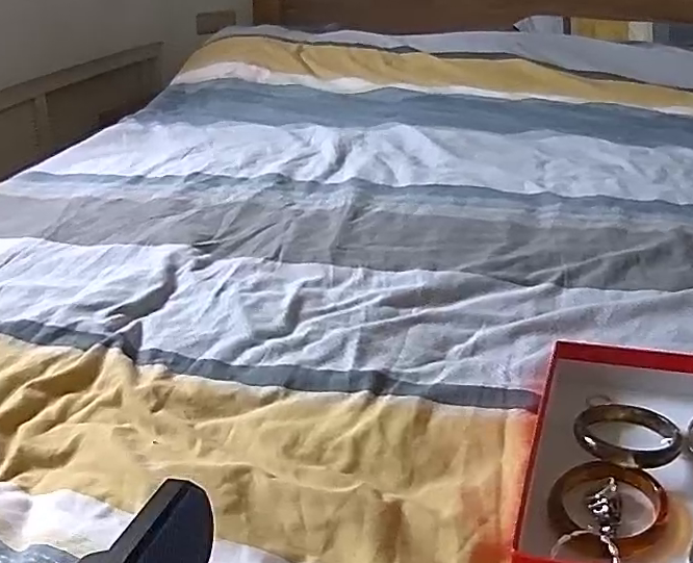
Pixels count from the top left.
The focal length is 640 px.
What is the depth value of point x=121, y=481 in inches? A rough figure will do. -> 15
How far off is the bed @ x=367, y=269 from whoever took this picture in inches? A rough figure will do. -> 26
Tell me how far it is between the bed @ x=367, y=269 and point x=72, y=84. I need it in inches. A rough figure will do. -> 68
camera to point x=72, y=84 longer than camera to point x=437, y=507? -> yes
Which is closer: point x=134, y=74, point x=211, y=272? -> point x=211, y=272
Next: depth of point x=387, y=367 minus depth of point x=443, y=519. I need it in inches. A rough figure will do. -> 6
